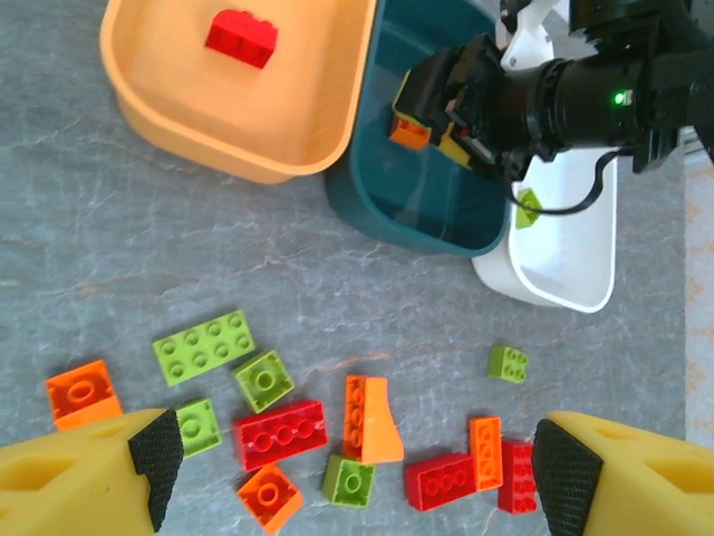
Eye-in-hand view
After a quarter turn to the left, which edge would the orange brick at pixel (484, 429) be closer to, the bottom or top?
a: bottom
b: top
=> b
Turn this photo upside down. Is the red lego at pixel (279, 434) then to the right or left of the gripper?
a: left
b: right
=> b
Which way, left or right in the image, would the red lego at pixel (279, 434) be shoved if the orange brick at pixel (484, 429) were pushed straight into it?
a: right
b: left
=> b
